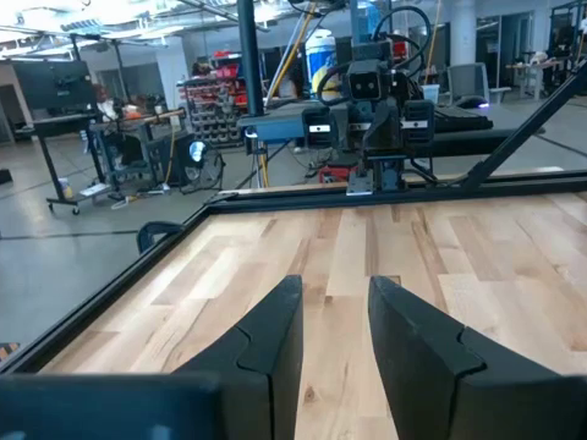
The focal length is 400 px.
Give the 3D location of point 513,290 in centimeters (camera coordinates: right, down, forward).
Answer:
(21.8, 7.0, 38.6)

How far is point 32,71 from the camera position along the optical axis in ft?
10.166

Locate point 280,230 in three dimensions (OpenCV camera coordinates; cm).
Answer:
(-1.8, 1.5, 56.6)

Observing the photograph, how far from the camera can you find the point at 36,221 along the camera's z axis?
10.143 feet

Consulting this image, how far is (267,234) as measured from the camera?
21.88 inches

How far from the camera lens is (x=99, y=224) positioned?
9.431 ft

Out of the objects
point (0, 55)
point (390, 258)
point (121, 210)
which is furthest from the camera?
point (0, 55)

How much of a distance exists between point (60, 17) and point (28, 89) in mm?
895

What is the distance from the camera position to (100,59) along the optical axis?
3697 mm

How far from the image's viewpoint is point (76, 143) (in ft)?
13.489

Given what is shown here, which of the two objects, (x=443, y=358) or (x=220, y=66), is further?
(x=220, y=66)

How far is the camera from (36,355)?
347mm

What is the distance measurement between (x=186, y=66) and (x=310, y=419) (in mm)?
3876

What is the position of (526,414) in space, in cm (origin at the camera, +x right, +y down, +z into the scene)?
(2.6, 2.2, 4.3)

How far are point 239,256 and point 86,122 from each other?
336.6 centimetres

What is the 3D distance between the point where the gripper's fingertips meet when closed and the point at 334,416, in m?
0.195

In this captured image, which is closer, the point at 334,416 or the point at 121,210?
the point at 334,416

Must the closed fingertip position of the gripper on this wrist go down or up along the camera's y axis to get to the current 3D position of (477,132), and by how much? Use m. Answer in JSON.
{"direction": "up", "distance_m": 0.230}

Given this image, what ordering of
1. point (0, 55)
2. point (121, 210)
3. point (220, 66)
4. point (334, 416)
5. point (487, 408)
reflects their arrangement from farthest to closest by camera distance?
point (0, 55) > point (220, 66) > point (121, 210) > point (334, 416) > point (487, 408)

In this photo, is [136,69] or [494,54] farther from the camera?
[136,69]

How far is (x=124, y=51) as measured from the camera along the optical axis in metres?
3.641

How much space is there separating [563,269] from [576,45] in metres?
3.597

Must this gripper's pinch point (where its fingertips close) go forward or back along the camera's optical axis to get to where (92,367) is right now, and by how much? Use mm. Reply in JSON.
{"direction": "forward", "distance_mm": 233}

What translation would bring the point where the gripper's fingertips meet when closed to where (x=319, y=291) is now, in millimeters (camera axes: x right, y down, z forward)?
(16, 55, 306)

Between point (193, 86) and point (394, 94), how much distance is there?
323.7 centimetres

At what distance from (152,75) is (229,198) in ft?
11.486

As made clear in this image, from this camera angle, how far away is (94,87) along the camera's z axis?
3.384 meters
